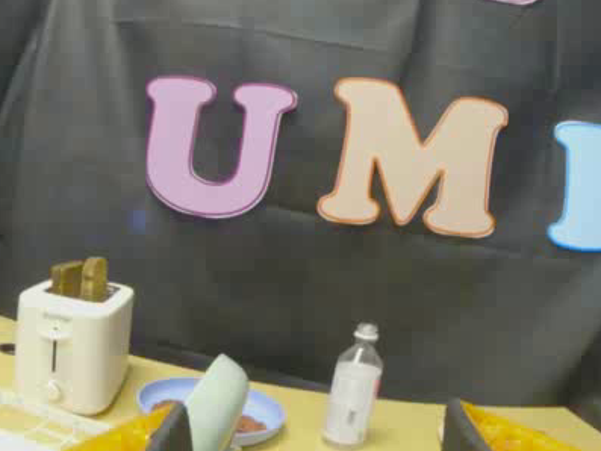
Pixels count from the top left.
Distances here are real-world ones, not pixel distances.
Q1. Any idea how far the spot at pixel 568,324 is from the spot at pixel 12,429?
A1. approx. 100.4 centimetres

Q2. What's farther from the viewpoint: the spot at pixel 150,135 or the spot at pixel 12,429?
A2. the spot at pixel 150,135

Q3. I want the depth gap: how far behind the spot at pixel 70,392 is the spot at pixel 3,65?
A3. approx. 36.3 centimetres

